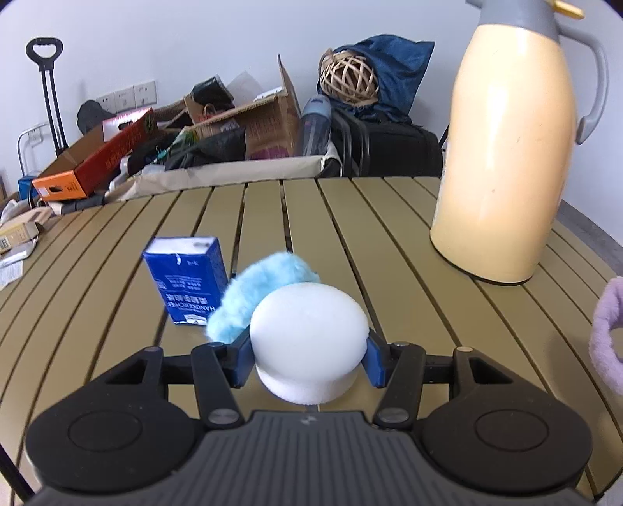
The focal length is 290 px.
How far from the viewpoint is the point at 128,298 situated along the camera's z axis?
252 millimetres

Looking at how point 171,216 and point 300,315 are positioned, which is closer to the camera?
point 300,315

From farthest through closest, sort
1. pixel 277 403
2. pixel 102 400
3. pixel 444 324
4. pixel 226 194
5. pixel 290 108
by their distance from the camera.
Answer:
pixel 290 108 → pixel 226 194 → pixel 444 324 → pixel 277 403 → pixel 102 400

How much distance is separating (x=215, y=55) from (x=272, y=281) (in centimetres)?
98.9

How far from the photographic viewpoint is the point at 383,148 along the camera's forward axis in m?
0.641

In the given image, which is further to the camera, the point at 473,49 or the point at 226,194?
the point at 226,194

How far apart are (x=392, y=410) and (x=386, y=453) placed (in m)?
0.015

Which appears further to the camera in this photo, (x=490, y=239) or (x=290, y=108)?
(x=290, y=108)

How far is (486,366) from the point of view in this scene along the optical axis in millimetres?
78

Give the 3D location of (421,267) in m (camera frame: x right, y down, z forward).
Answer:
(0.114, 0.008, 0.284)

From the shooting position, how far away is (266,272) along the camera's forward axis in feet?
0.543

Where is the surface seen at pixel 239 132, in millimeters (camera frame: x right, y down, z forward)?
(-139, -250, 518)

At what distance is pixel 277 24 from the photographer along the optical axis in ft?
2.438

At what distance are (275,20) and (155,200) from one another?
2.541ft

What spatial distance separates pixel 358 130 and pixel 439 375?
1.596 ft

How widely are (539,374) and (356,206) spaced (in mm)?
314

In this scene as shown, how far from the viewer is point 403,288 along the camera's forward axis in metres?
0.260

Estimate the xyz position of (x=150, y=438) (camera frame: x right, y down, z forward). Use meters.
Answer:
(-0.034, 0.038, 0.046)

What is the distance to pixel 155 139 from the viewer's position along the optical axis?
56.0 cm

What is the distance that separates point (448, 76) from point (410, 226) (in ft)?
3.143

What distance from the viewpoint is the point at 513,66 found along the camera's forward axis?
157 millimetres

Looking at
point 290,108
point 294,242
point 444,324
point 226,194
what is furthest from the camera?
point 290,108

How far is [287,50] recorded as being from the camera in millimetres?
804
